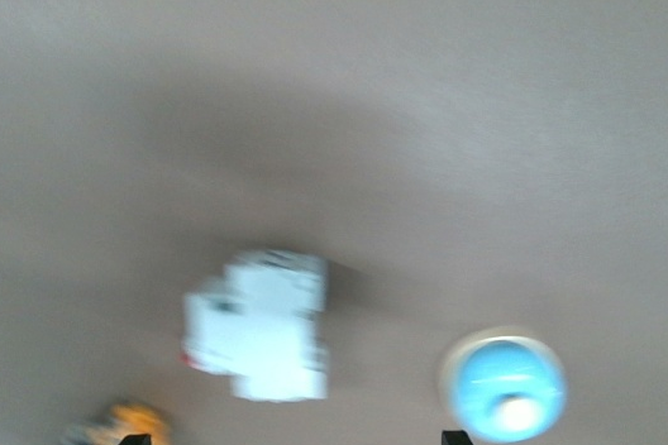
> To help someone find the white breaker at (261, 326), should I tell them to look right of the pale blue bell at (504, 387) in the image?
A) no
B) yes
A)
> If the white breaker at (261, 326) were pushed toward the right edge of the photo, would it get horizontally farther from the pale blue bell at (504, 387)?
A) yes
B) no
B)
